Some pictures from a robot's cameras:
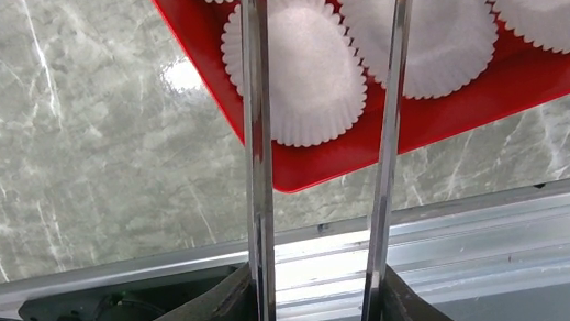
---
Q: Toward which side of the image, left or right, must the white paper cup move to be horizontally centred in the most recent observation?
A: Left
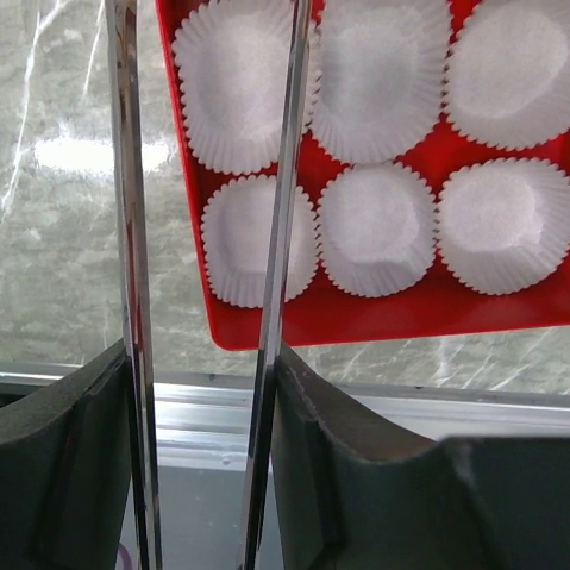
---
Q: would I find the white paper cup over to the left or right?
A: Right
